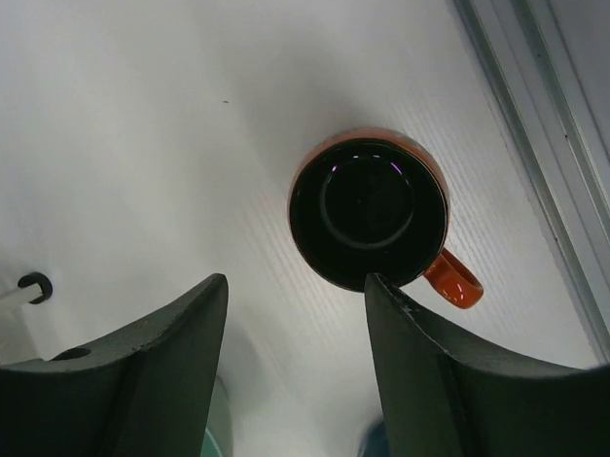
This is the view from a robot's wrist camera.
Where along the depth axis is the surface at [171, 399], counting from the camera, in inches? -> 3.4 inches
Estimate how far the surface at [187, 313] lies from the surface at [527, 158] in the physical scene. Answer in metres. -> 0.203 metres
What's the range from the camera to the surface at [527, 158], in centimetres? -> 21.4 centimetres
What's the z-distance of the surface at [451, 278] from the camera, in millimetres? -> 181 millimetres
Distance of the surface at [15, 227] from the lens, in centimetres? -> 27.4 centimetres
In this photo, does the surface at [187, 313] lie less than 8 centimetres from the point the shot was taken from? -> No
